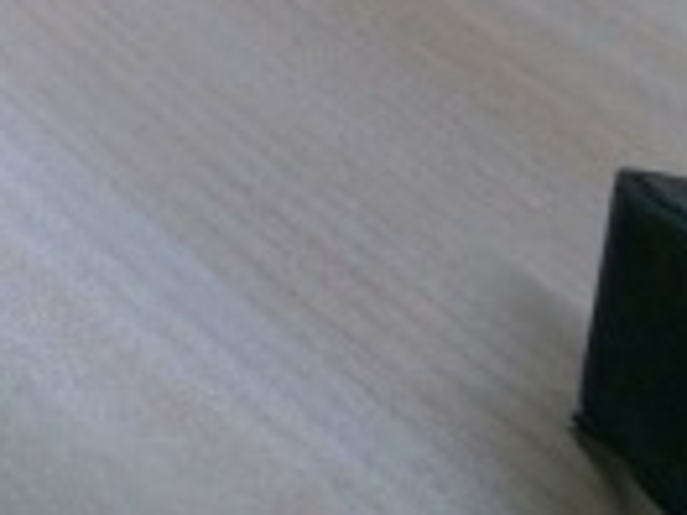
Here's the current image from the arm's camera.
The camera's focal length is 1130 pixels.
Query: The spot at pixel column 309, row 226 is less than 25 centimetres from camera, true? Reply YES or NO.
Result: YES
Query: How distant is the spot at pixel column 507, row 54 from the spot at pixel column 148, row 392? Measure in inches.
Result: 2.2 inches
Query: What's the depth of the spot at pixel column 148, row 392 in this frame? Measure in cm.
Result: 10.4 centimetres
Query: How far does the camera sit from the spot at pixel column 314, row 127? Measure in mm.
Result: 120 millimetres
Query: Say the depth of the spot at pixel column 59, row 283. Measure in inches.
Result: 4.2 inches
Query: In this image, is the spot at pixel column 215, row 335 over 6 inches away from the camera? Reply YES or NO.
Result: NO
